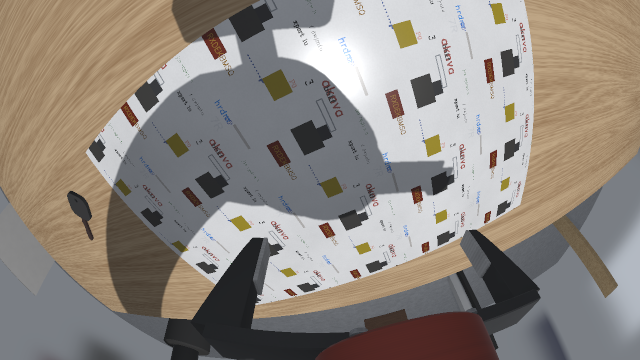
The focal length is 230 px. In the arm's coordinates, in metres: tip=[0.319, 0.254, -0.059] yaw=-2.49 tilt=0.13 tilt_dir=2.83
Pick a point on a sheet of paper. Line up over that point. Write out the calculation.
Sheet of paper: at (329, 136)
Where the gripper would land: (359, 197)
Gap right in the picture: about -0.020 m
Gap up in the picture: about 0.040 m
Picture right, in the arm's axes = (cos(yaw), sin(yaw)) = (cos(-2.49), sin(-2.49)) = (-0.795, -0.606)
Picture up, in the arm's axes = (-sin(yaw), cos(yaw)) = (0.606, -0.795)
Move = gap right * picture right + gap up * picture up = -0.020 * (-0.795, -0.606) + 0.040 * (0.606, -0.795) = (0.040, -0.020) m
Target = tip + move = (0.319, 0.254) + (0.040, -0.020) = (0.359, 0.234) m
Length of the move = sqrt(0.040^2 + (-0.020)^2) = 0.045 m
Already lined up (within 0.02 m)? 0.045 >= 0.02, so no
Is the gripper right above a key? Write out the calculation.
Key: at (81, 210)
Where the gripper would land: (359, 197)
Gap right in the picture: about -0.233 m
Gap up in the picture: about -0.004 m
Picture right, in the arm's axes = (cos(yaw), sin(yaw)) = (cos(-2.49), sin(-2.49)) = (-0.795, -0.606)
Picture up, in the arm's axes = (-sin(yaw), cos(yaw)) = (0.606, -0.795)
Move = gap right * picture right + gap up * picture up = -0.233 * (-0.795, -0.606) + (-0.004) * (0.606, -0.795) = (0.183, 0.144) m
Target = tip + move = (0.319, 0.254) + (0.183, 0.144) = (0.502, 0.398) m
Length of the move = sqrt(0.183^2 + 0.144^2) = 0.233 m
Lined up (within 0.02 m)? 0.233 >= 0.02, so no
